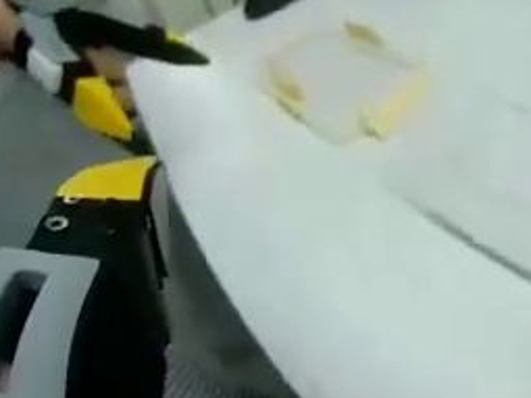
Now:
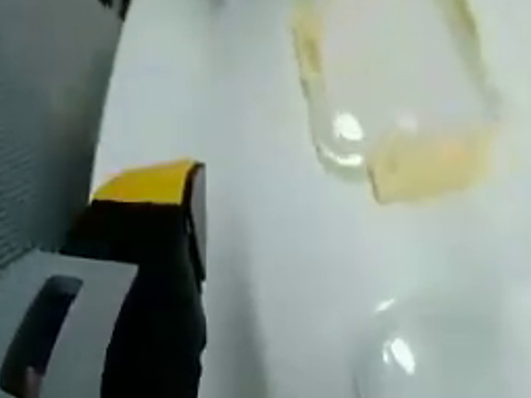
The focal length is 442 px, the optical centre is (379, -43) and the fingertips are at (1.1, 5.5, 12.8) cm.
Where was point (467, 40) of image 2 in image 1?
[378, 49]
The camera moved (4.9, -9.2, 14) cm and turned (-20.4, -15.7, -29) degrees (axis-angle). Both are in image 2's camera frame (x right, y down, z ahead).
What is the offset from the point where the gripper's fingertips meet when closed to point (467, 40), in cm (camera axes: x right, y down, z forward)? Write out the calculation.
Same point in image 1: (378, 49)
Lens distortion: small
With the camera's turn undone = (378, 49) rotated by (20.4, 15.7, 29) degrees = (491, -85)
Shift in y = -85 − 40 = -125 px
Pixels from centre = -85 − (-43) = -42 px
Depth = (focal length × move down − pixels from centre × move ahead) ÷ shift = (442 × (-9.2) − (-42) × 14) ÷ (-125) = (-4066.4 − (-588)) ÷ (-125) = -3478.4 ÷ (-125) = 27.8 cm
Right of the camera ≈ 5.7 cm
Down from the camera ≈ 5.3 cm
From the fingertips = (right, down, depth) − fingertips = (5.7, 5.3, 27.8) − (1.1, 5.5, 12.8) = (4.6, -0.2, 15.0) cm
Between the fingers? no
